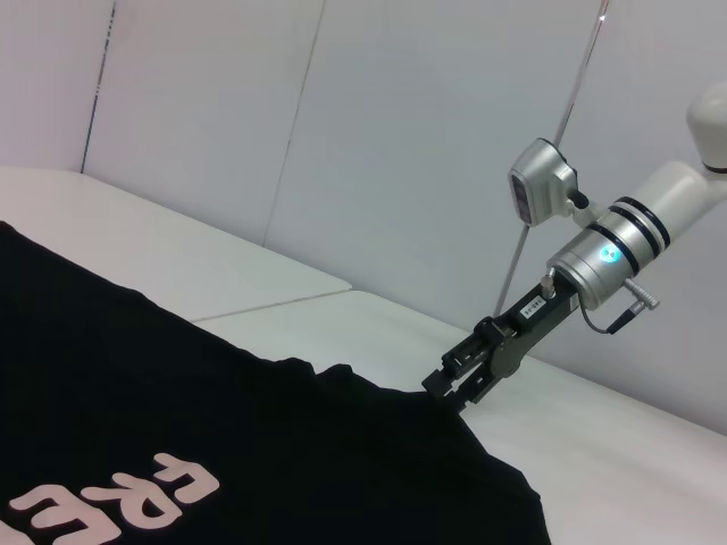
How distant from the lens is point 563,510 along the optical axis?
1.671ft

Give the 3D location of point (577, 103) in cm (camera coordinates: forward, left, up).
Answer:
(85.9, -27.3, 21.4)

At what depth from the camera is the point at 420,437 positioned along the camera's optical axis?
54.6 cm

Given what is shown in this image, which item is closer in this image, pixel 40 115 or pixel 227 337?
pixel 227 337

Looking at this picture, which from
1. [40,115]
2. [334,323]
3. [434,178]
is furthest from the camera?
[40,115]

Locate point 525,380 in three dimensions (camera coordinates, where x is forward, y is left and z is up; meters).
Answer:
(0.796, -0.194, -0.119)

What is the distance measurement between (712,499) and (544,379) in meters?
0.241

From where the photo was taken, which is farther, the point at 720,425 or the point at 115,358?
the point at 720,425

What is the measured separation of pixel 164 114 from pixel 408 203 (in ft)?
1.441

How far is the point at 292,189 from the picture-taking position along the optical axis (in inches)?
40.85

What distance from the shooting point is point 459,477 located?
1.644 feet

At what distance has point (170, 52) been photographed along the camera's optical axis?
3.598ft

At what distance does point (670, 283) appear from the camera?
0.837m

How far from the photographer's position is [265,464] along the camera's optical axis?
44.6 cm

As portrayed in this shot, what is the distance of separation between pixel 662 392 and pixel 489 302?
0.773 ft

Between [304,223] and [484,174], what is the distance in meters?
0.279

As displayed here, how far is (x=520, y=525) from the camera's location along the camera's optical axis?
463mm

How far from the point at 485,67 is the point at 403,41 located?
0.396 feet

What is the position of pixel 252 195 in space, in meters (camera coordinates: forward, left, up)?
(1.067, 0.159, 0.125)

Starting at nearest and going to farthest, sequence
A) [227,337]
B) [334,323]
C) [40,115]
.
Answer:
[227,337]
[334,323]
[40,115]

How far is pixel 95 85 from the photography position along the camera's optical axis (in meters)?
1.150

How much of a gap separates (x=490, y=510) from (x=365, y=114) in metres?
0.643

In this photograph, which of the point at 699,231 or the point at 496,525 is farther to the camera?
the point at 699,231
